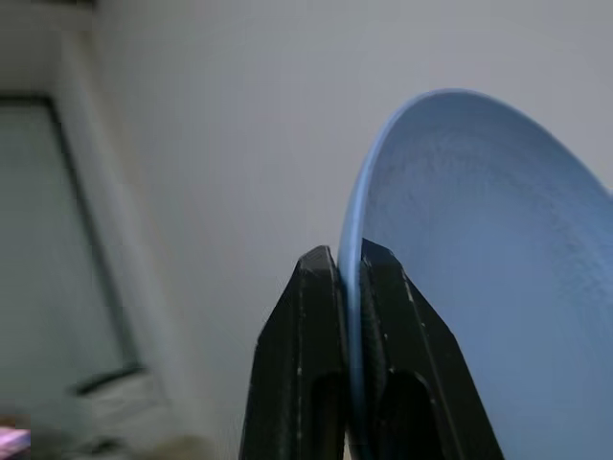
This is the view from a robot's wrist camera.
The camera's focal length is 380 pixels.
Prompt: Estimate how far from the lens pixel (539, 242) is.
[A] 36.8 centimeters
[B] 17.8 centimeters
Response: [B]

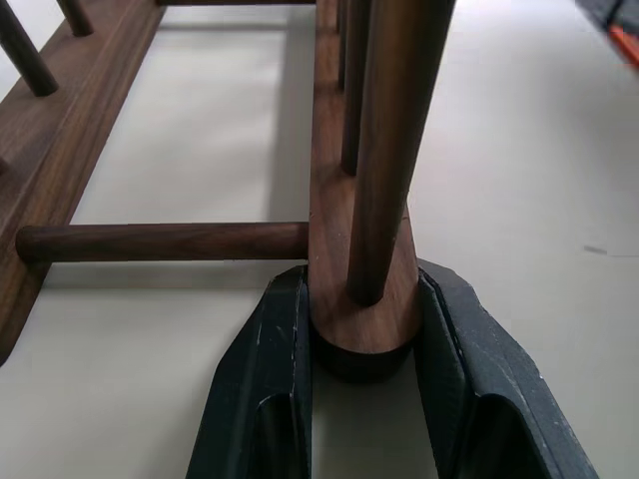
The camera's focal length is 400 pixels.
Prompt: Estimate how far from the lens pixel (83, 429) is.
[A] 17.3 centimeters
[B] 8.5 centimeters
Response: [B]

